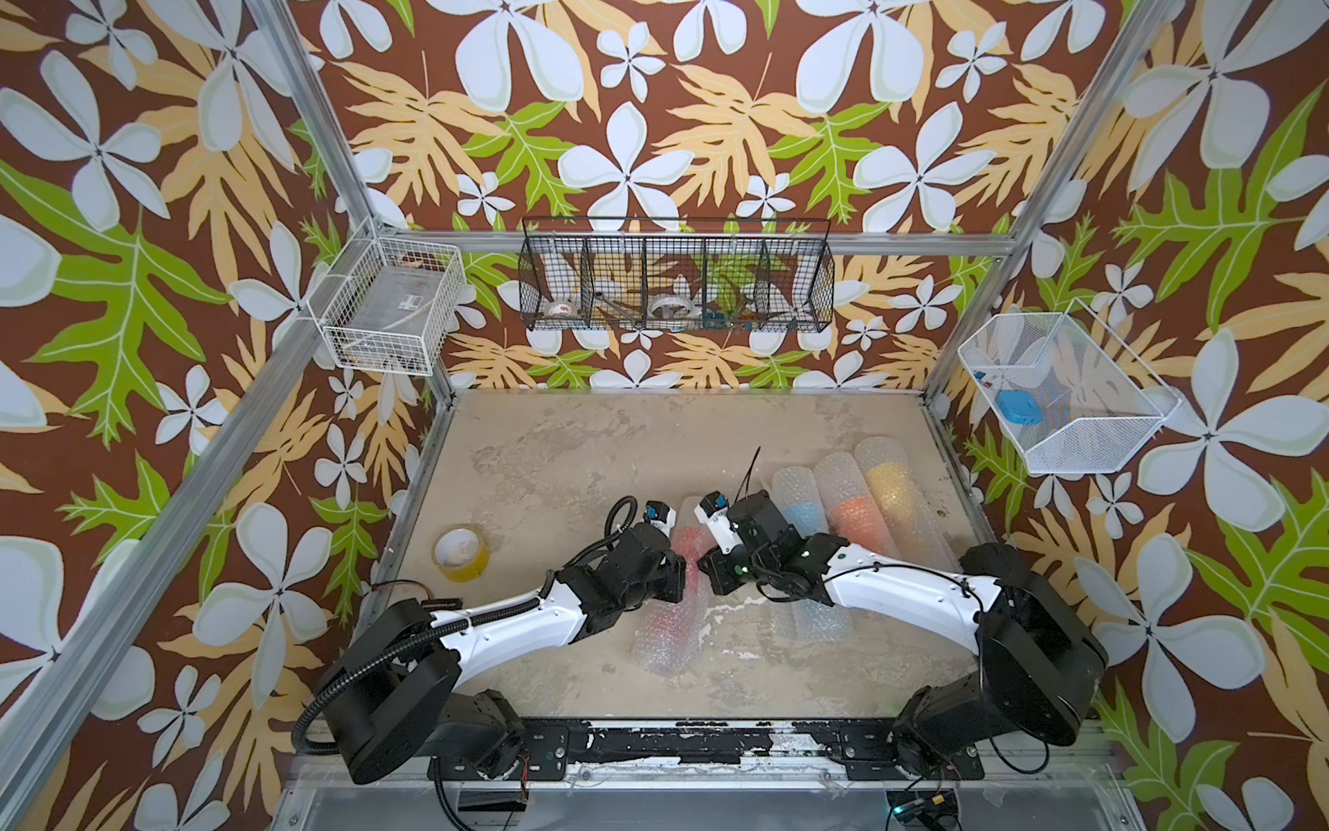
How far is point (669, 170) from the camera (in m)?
0.863
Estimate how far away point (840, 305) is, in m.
1.090
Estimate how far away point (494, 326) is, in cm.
112.1
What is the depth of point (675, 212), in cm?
92.1
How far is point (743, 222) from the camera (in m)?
0.941
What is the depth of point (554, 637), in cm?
57.0
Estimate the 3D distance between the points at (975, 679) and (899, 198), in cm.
78.4
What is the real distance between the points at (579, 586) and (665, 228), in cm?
66.8
